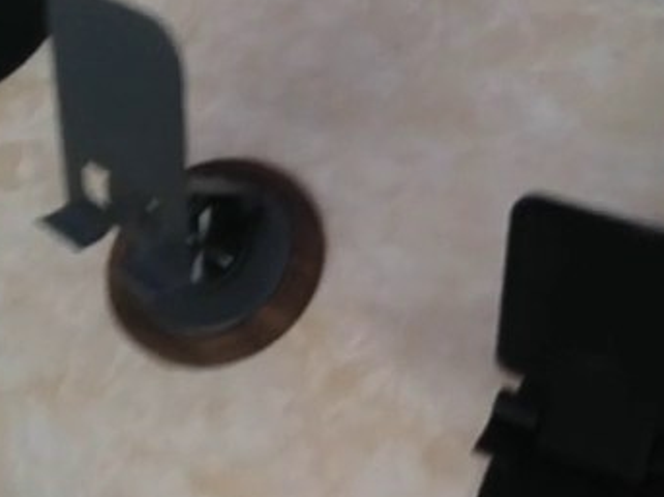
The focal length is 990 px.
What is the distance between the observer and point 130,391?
15.44 inches

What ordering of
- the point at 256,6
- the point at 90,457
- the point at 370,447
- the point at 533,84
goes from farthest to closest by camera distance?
the point at 256,6, the point at 533,84, the point at 90,457, the point at 370,447

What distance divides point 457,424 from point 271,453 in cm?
7.0

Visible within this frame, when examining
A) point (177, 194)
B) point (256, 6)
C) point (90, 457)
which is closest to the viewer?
point (177, 194)

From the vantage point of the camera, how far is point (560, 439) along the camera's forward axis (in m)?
0.30

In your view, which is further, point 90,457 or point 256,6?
point 256,6

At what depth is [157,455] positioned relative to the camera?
1.237 ft

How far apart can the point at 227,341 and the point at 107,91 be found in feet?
0.37

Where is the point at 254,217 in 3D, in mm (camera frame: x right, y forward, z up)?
(-32, 401, 13)

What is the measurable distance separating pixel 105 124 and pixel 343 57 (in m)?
0.15

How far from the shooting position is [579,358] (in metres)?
0.28

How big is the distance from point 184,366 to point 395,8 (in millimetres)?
191

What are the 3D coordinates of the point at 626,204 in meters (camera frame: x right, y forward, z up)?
(0.115, 0.377, 0.017)

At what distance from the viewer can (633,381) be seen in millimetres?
271

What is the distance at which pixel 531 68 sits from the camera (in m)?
0.42

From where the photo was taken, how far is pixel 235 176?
1.373 ft

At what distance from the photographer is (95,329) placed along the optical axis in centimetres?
41.0

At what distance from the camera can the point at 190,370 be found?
390 millimetres

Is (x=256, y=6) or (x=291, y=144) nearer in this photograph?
(x=291, y=144)

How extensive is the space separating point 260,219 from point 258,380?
0.07m

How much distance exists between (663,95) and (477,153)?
82 mm

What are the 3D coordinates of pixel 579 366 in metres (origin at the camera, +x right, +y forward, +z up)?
(0.071, 0.278, -0.034)

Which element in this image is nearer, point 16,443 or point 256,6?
point 16,443
